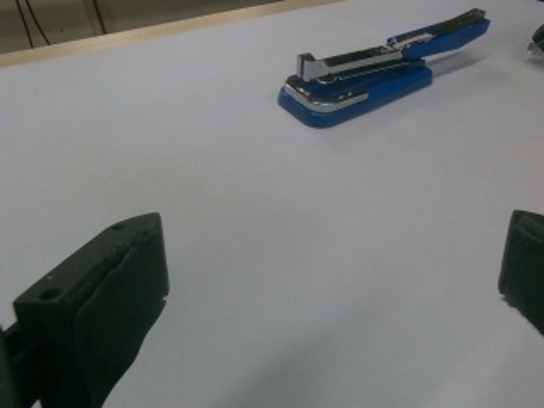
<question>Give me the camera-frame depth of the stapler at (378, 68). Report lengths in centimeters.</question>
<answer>around 28.2 centimeters</answer>
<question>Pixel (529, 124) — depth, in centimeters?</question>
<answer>around 26.5 centimeters</answer>
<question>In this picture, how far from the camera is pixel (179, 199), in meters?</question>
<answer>around 0.213 meters</answer>
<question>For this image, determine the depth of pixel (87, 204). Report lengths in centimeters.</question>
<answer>around 21.2 centimeters</answer>
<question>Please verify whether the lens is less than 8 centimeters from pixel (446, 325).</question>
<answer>no</answer>
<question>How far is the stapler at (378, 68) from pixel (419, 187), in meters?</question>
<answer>around 0.115 meters</answer>
